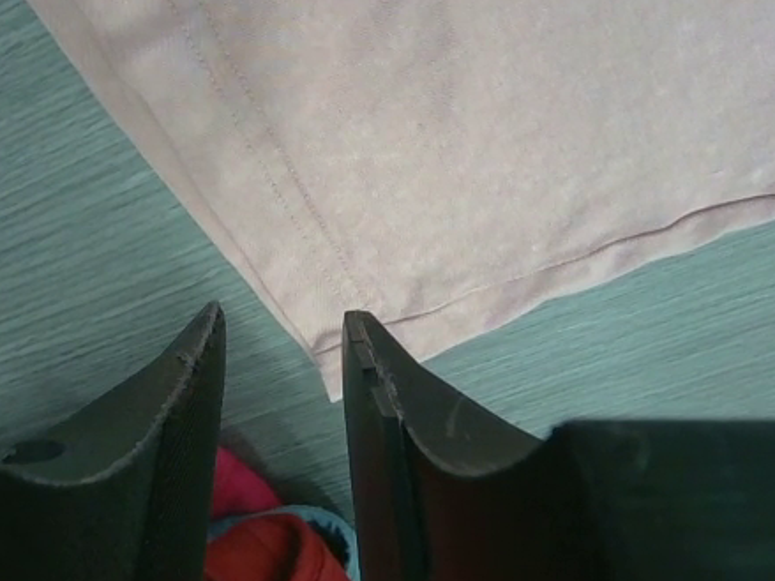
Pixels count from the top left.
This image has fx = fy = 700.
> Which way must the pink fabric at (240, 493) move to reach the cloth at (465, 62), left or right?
Right
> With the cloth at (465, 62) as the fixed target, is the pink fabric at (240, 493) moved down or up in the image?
Up
